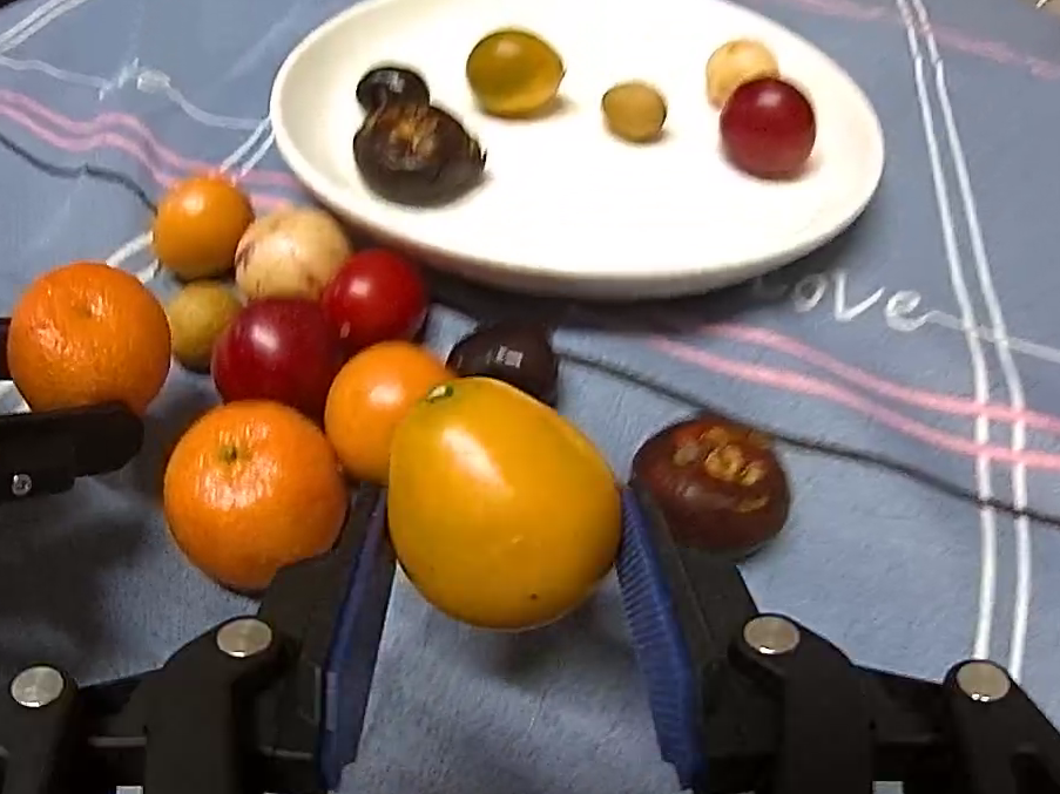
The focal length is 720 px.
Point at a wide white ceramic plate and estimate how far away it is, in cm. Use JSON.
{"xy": [575, 210], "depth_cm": 26.8}
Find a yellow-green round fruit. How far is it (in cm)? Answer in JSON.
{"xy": [517, 73], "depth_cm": 29.3}
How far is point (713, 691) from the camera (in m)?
0.069
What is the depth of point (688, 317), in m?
0.231
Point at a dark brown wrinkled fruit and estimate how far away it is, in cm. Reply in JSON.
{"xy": [711, 475], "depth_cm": 17.0}
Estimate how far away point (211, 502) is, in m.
0.148
